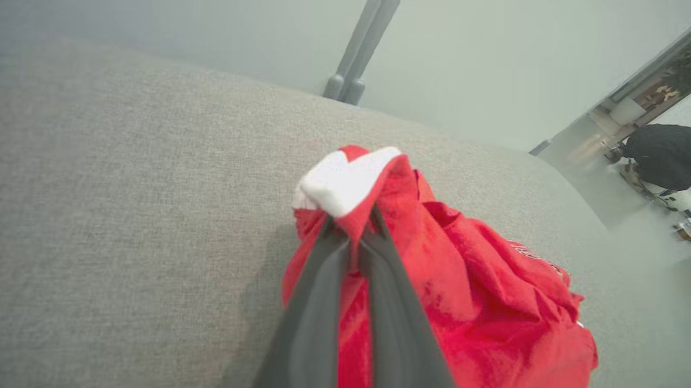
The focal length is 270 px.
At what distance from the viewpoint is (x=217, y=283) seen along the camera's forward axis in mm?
145

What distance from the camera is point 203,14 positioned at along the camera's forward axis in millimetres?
440

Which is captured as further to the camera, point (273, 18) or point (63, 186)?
point (273, 18)

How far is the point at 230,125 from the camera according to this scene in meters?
0.220

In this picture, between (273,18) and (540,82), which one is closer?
(273,18)

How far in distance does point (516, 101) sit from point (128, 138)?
993 mm

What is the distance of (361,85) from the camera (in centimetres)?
63.2

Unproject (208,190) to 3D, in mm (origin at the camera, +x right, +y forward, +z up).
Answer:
(-92, 175, -3)

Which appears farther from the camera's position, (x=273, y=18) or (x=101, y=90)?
(x=273, y=18)

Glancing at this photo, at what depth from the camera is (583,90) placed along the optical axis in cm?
84.3

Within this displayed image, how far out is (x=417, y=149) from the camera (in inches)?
12.92

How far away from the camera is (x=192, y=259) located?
0.483ft

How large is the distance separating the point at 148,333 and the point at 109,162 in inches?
4.22

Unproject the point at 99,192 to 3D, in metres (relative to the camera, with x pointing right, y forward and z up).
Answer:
(-0.142, 0.146, -0.004)

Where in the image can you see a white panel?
[346, 181]

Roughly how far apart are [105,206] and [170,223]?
36mm

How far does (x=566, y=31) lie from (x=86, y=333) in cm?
100.6

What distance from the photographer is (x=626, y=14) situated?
25.55 inches

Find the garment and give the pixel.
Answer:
[475,301]
